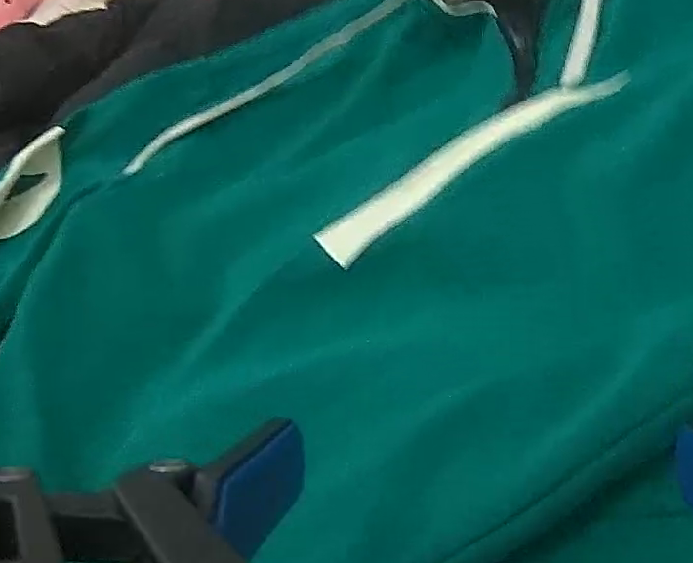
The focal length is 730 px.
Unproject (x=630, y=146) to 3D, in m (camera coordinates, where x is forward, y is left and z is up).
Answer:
(0.266, -0.110, 0.053)

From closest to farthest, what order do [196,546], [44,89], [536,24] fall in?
[196,546], [536,24], [44,89]

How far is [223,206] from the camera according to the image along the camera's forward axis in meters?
0.415

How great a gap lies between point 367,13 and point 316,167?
0.156 metres

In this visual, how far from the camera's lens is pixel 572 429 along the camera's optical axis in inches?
7.33

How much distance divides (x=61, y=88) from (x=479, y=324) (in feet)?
2.203

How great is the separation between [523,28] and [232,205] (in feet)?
0.689

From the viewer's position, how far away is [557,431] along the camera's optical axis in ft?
0.625

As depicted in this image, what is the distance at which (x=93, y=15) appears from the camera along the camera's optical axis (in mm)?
808

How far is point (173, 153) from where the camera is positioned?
0.461 m

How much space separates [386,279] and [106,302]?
0.176 meters

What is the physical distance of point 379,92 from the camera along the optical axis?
45.1 centimetres

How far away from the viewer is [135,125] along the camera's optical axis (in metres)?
0.542

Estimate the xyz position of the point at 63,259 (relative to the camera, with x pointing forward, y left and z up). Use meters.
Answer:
(0.392, 0.162, 0.012)

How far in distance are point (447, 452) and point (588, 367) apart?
4.9cm

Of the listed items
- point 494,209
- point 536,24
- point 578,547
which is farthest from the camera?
point 536,24

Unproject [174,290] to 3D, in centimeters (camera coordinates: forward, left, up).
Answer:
(38.8, 9.4, -0.5)

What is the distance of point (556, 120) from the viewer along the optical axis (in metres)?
0.304

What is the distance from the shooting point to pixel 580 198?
26.9cm

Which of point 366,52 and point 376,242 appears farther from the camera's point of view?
point 366,52

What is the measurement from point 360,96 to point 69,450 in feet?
0.896

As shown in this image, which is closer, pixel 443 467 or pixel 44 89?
pixel 443 467

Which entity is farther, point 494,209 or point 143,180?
point 143,180
